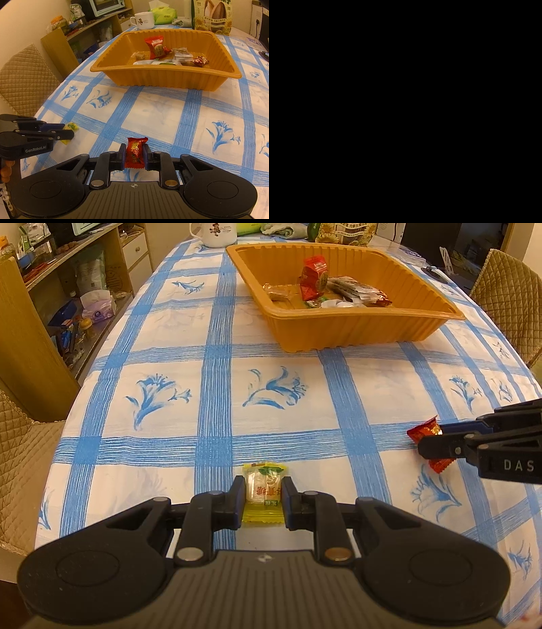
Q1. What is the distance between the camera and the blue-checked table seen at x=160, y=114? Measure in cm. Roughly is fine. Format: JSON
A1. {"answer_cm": 21}

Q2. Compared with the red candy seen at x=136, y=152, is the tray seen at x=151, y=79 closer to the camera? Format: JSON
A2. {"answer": false}

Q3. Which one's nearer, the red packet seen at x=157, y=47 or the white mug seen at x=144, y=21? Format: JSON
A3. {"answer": "red packet"}

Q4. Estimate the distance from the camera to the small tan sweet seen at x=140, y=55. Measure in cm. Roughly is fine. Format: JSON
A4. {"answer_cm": 32}

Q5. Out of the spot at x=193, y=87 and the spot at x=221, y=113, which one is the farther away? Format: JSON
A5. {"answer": "spot at x=193, y=87"}

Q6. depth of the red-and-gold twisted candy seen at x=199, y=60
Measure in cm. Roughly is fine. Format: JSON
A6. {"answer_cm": 25}

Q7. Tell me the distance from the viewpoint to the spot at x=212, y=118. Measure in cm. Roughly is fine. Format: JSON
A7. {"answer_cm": 18}

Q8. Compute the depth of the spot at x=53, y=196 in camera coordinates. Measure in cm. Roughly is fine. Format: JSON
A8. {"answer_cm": 4}

